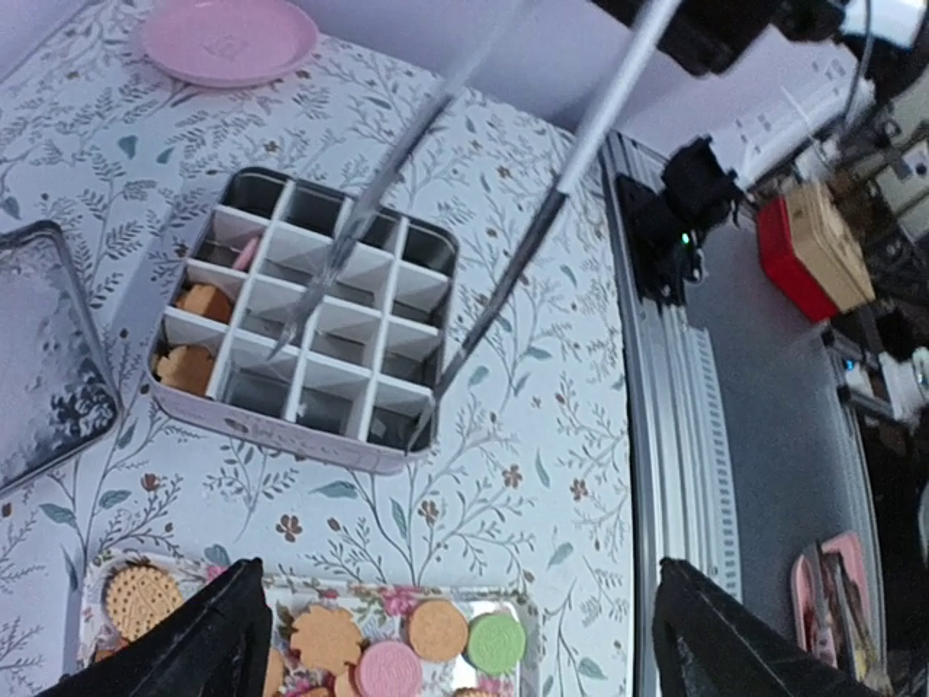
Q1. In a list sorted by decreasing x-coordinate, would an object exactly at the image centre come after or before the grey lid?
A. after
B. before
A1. B. before

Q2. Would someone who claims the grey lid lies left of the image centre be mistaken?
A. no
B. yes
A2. A. no

